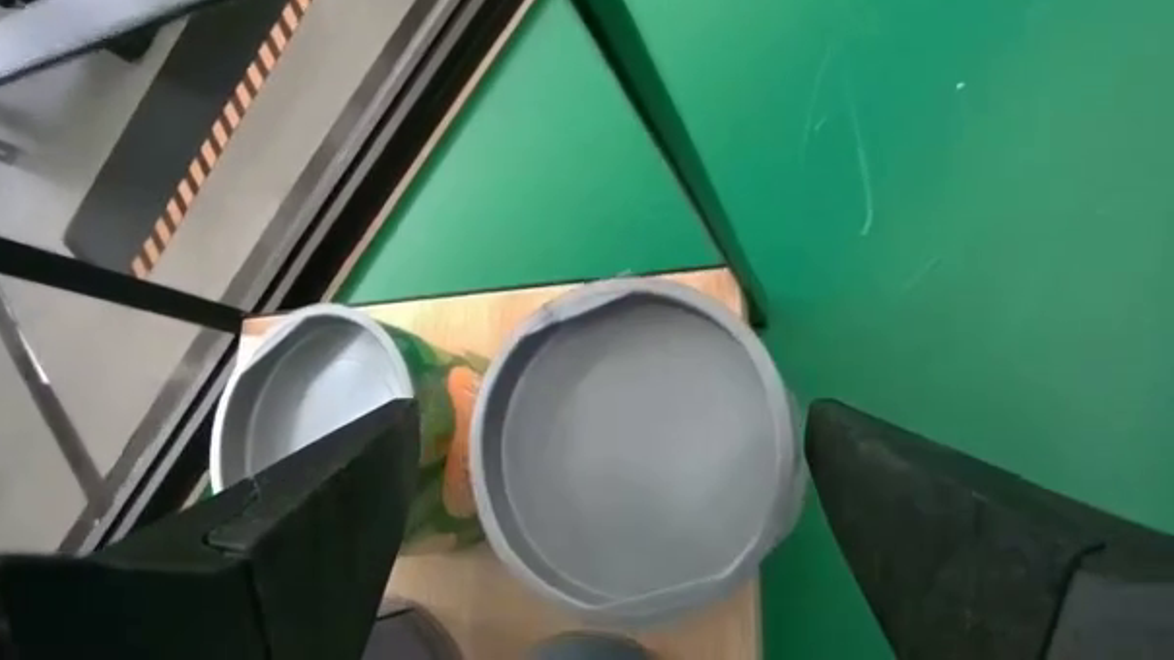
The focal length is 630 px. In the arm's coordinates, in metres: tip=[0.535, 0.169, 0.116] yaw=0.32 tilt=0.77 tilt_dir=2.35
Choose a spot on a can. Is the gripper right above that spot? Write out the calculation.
Can: pixel (633, 443)
Spot straight below the gripper: (627, 430)
Gap right in the picture ~ 0.001 m
Gap up in the picture ~ -0.003 m
Picture right, in the arm's axes = (cos(yaw), sin(yaw)) = (cos(0.32), sin(0.32)) = (0.949, 0.315)
Picture up, in the arm's axes = (-sin(yaw), cos(yaw)) = (-0.315, 0.949)
Move = gap right * picture right + gap up * picture up = 0.001 * (0.949, 0.315) + (-0.003) * (-0.315, 0.949) = (0.002, -0.003) m
New position = tip + move = (0.535, 0.169) + (0.002, -0.003) = (0.537, 0.166) m
Distance to move = sqrt(0.002**2 + (-0.003)**2) = 0.004 m
Lined up (within 0.02 m)? 0.004 < 0.02, so yes
